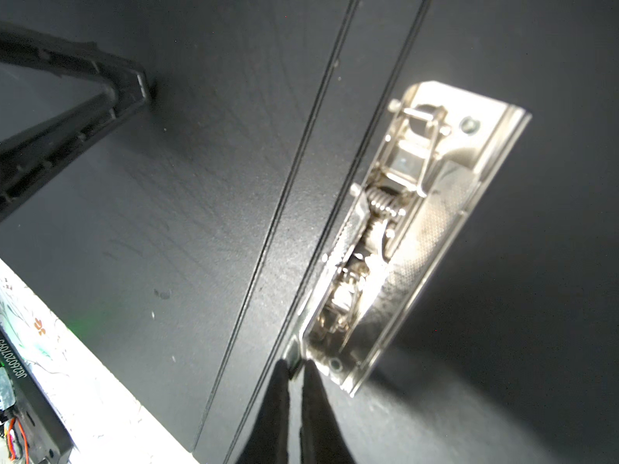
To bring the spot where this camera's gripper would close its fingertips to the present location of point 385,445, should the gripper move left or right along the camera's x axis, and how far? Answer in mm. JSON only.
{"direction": "right", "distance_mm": 35}

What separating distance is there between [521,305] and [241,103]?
11.1 centimetres

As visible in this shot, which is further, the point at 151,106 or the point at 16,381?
the point at 16,381

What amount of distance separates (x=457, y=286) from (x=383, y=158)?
0.04 meters

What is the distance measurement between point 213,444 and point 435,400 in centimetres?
12.1

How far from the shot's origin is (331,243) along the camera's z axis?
9.5 centimetres

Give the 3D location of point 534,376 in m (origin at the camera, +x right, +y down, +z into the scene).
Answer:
(0.065, 0.039, 0.080)

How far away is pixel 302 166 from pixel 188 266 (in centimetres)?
7.4

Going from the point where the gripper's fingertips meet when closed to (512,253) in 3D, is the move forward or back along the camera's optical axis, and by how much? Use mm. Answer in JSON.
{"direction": "back", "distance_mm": 19}

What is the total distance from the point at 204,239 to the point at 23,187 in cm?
6.4

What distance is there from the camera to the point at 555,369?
7.8cm

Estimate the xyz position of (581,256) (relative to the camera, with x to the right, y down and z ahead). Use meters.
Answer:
(0.070, 0.006, 0.071)

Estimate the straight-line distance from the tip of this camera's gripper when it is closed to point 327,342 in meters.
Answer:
0.02

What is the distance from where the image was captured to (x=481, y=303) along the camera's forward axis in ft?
0.27

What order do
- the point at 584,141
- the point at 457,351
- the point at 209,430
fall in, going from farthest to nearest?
the point at 209,430, the point at 457,351, the point at 584,141

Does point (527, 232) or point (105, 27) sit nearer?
point (527, 232)

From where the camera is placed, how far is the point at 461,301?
0.273 ft

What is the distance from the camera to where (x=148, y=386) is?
0.16m

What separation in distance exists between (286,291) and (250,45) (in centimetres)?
8.8

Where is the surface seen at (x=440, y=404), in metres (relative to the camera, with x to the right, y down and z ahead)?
(0.044, 0.055, 0.092)

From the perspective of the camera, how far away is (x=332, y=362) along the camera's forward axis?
0.10 metres

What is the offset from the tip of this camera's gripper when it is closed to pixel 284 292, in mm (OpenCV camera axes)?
(-5, -25, 11)

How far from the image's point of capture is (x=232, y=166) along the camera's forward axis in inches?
4.12

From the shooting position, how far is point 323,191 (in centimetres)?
9.3

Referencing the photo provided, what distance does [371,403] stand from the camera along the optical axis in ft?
0.33

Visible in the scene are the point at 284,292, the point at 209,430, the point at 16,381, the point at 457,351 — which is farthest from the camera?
the point at 16,381

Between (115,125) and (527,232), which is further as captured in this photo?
(115,125)
